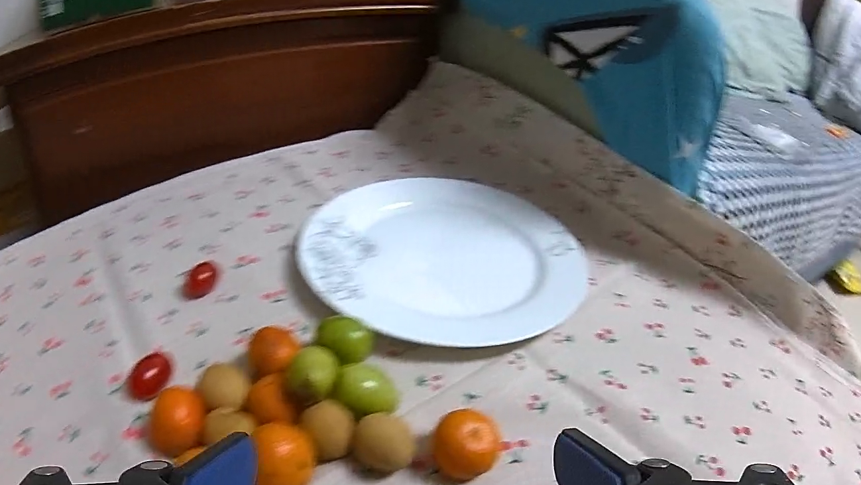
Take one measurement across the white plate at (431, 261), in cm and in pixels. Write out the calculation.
True size: about 20.5 cm
Edge pixels: (297, 249), (587, 275)
Apparent size = sqrt((587 - 297)^2 + (275 - 249)^2) = 291 px
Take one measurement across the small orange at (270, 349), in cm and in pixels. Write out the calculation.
True size: about 2.8 cm
Edge pixels: (248, 357), (297, 340)
Apparent size = sqrt((297 - 248)^2 + (357 - 340)^2) = 52 px
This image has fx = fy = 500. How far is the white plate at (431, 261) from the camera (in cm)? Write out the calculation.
Depth = focal length * true size / apparent size = 500 * 20.5 / 291 = 35.2 cm
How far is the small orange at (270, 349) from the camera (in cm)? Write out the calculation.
Depth = focal length * true size / apparent size = 500 * 2.8 / 52 = 26.9 cm
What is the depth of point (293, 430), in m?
0.212
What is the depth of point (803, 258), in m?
0.705
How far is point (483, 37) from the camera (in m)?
0.449
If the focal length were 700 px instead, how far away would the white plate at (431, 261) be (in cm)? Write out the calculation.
Depth = focal length * true size / apparent size = 700 * 20.5 / 291 = 49.3 cm
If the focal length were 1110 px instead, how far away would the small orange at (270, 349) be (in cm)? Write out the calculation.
Depth = focal length * true size / apparent size = 1110 * 2.8 / 52 = 59.8 cm
